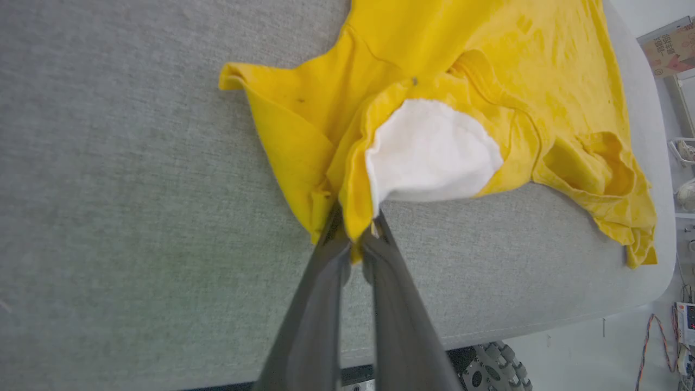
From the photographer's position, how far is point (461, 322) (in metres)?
0.179

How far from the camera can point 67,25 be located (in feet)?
0.258

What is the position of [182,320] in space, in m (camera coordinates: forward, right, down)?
(0.100, -0.063, 0.052)

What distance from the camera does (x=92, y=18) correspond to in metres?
0.081

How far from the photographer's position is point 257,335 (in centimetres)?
11.4

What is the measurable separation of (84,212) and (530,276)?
271mm

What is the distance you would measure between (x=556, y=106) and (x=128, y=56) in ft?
0.884

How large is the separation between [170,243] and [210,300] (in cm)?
2.8

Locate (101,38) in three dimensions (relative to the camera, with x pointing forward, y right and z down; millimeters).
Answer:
(83, -81, -49)

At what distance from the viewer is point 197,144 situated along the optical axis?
0.098 m

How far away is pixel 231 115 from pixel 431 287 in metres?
0.144

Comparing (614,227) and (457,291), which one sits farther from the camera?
(614,227)

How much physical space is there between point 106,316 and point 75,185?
4.7 cm

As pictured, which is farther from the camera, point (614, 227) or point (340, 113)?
point (614, 227)

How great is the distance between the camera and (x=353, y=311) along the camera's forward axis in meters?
0.141

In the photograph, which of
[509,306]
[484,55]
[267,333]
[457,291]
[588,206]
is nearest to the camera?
[267,333]

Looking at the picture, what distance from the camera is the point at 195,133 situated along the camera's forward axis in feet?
0.319

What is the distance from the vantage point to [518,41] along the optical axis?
0.185m

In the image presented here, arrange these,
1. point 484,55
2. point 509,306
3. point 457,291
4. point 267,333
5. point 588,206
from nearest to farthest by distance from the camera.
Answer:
point 267,333 → point 484,55 → point 457,291 → point 509,306 → point 588,206

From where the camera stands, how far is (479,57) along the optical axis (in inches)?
5.84

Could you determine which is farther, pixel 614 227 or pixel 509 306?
pixel 614 227

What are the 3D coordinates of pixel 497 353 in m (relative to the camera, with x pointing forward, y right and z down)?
(0.455, 0.268, 0.297)

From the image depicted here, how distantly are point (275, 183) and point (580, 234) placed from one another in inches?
11.06
